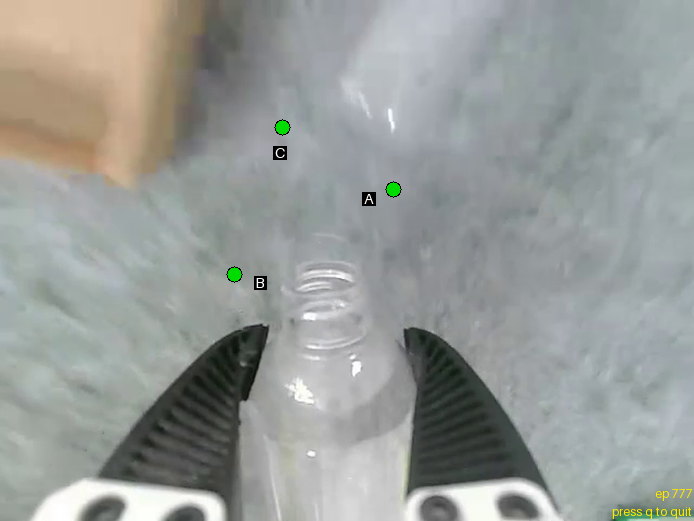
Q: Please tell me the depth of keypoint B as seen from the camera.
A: 8 inches
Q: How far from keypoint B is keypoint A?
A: 3 inches
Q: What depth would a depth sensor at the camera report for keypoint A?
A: 8 inches
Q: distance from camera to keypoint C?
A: 7 inches
